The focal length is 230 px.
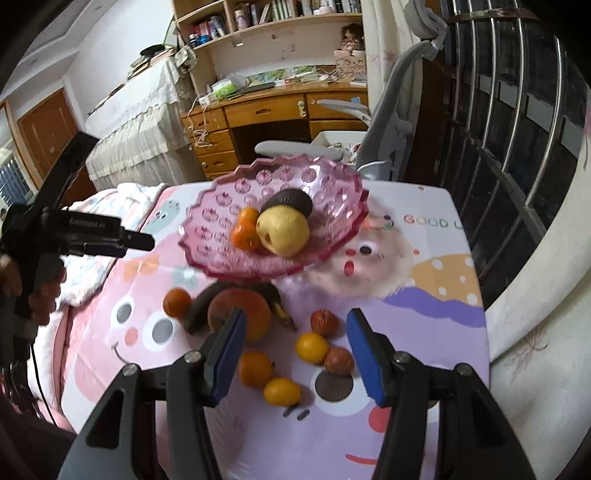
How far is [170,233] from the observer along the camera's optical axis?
41.8 centimetres

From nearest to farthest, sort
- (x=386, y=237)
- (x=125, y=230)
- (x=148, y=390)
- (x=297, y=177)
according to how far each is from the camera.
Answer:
(x=148, y=390), (x=125, y=230), (x=386, y=237), (x=297, y=177)

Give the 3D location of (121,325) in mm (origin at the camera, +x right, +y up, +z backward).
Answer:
(-303, -123, -289)

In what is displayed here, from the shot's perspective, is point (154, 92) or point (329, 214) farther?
point (154, 92)

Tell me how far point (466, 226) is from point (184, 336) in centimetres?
72.5

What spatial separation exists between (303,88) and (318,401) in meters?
1.272

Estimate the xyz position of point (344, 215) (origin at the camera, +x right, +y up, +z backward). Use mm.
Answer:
(67, 53, -305)

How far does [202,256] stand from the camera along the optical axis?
0.278 meters

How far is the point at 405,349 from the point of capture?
216 mm

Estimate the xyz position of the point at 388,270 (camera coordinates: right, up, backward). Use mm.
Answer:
(124, -21, -286)

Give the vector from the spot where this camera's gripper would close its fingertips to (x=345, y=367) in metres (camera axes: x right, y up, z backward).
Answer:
(0.046, -0.073, -0.067)

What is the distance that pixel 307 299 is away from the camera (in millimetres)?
279

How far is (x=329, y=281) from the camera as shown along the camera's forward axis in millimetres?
291

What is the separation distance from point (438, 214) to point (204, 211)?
40.4 centimetres

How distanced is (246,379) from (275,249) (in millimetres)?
162

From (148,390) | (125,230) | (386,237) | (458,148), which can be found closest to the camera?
(148,390)

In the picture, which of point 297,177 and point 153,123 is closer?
point 297,177

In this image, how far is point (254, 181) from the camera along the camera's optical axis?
0.401 meters

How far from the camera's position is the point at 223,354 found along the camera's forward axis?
0.243 feet

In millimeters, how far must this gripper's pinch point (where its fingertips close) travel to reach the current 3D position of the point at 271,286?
153

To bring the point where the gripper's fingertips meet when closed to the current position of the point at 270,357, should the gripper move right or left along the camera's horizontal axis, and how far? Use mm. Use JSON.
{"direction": "left", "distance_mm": 31}

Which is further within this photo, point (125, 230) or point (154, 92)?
point (154, 92)

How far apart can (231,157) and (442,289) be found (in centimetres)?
143.3

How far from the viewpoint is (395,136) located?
54.8 centimetres

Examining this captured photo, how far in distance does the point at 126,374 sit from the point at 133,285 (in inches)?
15.16

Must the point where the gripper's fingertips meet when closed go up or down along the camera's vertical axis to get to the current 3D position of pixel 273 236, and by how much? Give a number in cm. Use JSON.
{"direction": "up", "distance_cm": 5.9}

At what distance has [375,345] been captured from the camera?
0.254 feet
